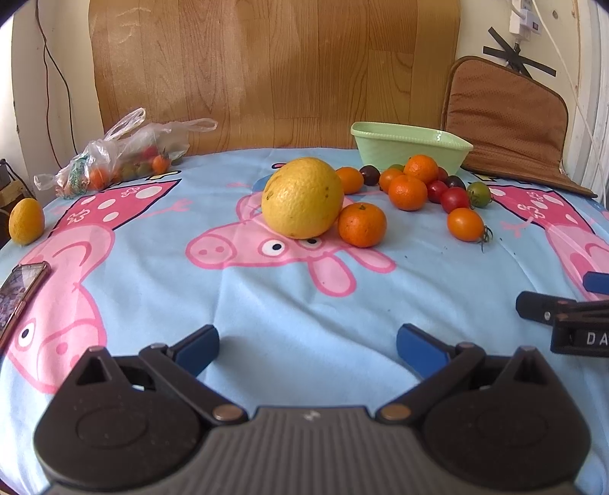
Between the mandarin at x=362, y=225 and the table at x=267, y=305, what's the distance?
8.7 centimeters.
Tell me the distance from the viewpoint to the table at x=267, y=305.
16.5 centimeters.
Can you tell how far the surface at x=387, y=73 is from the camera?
42.4 centimeters.
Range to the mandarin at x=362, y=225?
19.8 centimeters.
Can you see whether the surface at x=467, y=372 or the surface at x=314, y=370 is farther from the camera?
The surface at x=314, y=370.
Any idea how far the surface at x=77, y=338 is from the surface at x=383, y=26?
58.0 centimeters.
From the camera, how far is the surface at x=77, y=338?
13.5 centimeters.
